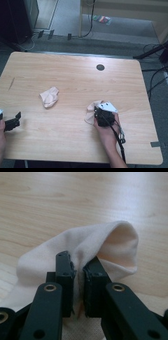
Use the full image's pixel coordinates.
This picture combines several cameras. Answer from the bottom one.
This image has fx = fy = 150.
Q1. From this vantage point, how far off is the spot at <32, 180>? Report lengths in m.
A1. 0.217 m.

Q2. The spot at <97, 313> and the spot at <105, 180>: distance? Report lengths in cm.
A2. 21.1 cm.

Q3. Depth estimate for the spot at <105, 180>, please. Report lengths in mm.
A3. 233 mm.

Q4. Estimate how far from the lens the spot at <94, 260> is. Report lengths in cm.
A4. 9.0 cm.

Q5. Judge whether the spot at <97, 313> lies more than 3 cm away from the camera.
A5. Yes.

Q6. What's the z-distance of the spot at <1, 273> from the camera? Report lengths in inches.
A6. 5.0 in.

